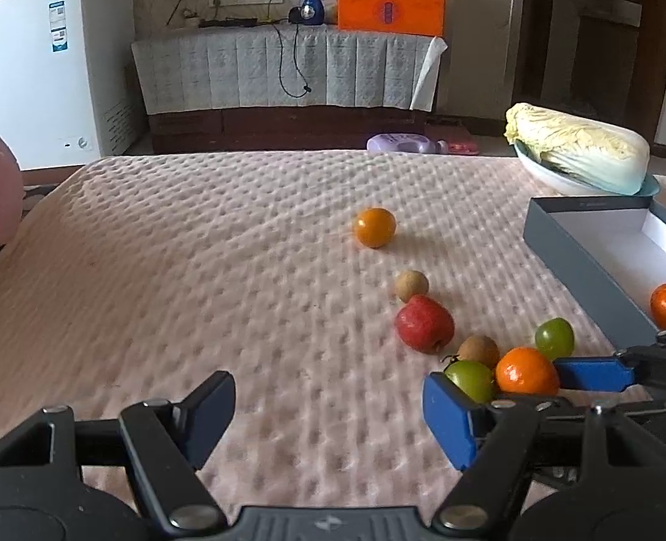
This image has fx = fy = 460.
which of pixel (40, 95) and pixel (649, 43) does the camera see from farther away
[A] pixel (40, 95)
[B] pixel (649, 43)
B
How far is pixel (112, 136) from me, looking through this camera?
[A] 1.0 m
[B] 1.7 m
B
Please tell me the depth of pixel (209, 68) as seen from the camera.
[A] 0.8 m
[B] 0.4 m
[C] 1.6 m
C
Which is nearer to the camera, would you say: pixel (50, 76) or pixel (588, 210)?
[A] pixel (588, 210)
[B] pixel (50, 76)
A
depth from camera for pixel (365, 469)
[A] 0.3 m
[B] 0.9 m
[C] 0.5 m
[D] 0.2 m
D
